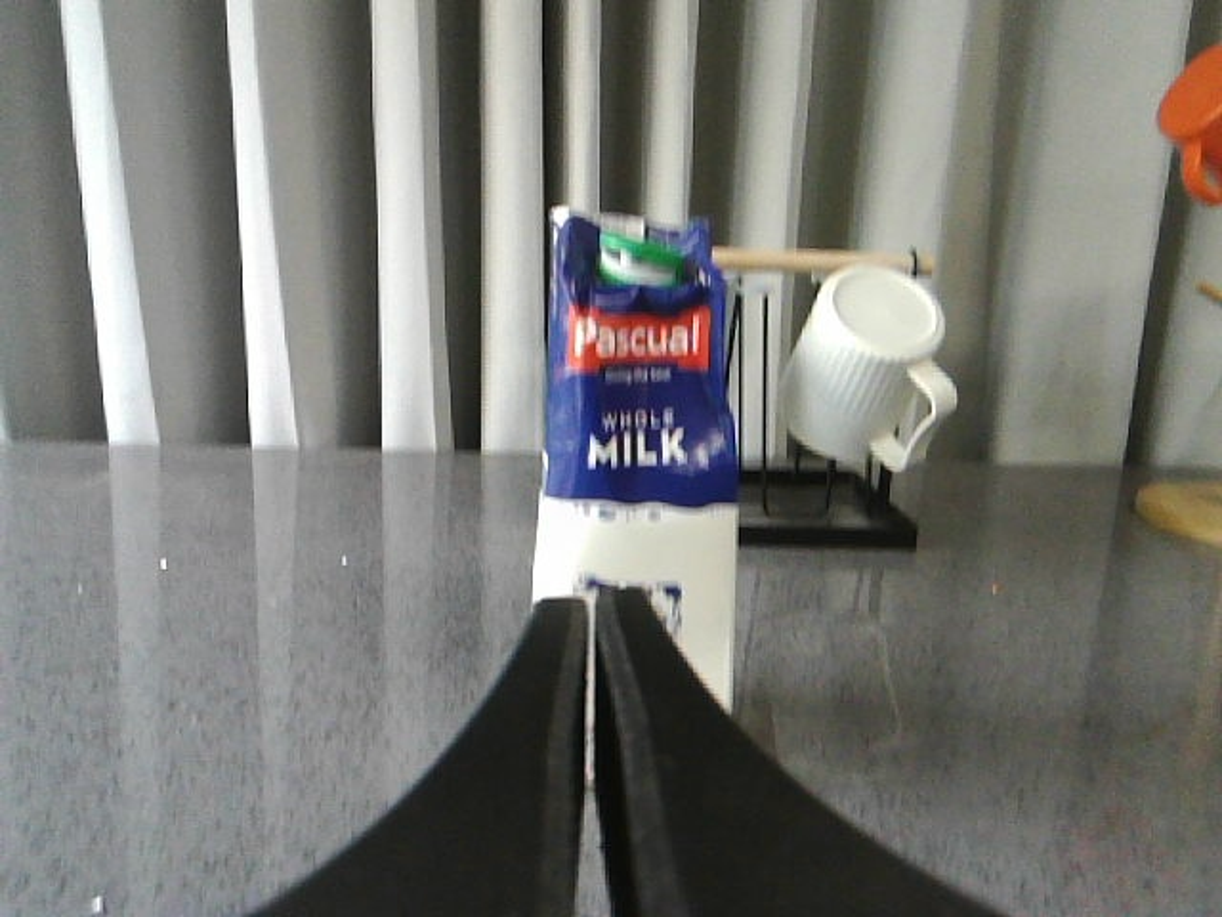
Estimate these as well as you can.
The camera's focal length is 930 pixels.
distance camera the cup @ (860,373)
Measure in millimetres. Approximately 543 mm.
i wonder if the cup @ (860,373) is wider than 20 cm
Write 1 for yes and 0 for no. 0
